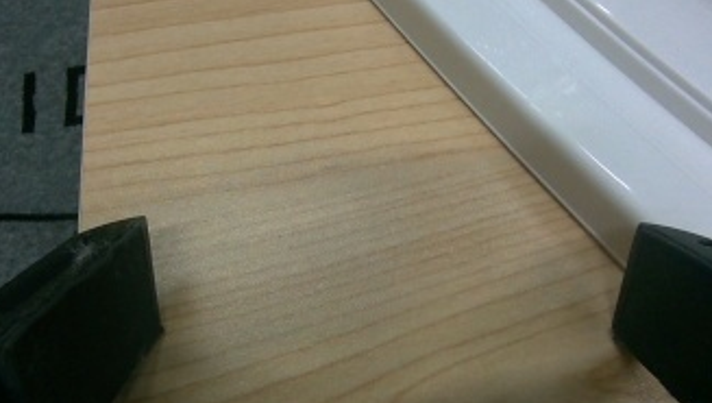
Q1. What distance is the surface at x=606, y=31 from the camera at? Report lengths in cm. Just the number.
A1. 13.5

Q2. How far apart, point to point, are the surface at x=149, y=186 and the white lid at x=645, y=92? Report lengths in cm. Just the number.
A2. 12.8

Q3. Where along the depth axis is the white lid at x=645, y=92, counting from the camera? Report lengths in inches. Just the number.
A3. 5.0

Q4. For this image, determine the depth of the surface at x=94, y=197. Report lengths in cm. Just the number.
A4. 10.9

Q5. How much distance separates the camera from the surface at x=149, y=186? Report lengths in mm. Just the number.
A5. 111

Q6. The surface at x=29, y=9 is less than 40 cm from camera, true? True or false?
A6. False.

